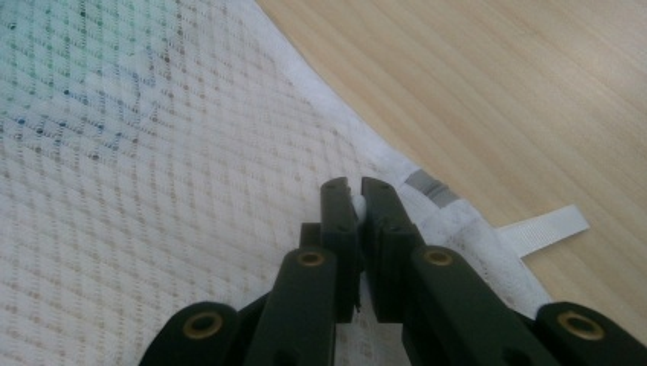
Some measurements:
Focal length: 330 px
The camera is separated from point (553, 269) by 11.4 cm.
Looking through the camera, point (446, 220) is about 9.5 cm away.
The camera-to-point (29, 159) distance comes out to 12.9 cm.
